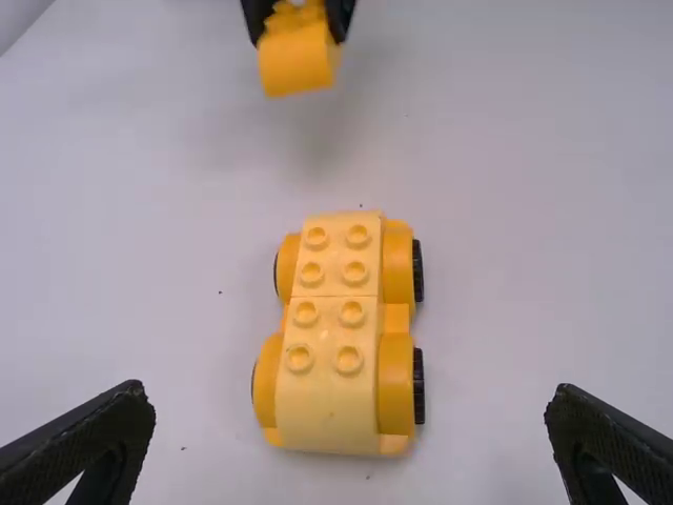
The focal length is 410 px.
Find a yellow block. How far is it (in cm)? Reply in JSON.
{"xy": [300, 55], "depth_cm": 17.2}
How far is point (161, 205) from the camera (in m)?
0.246
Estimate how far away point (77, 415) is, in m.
0.073
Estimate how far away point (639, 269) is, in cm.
17.1
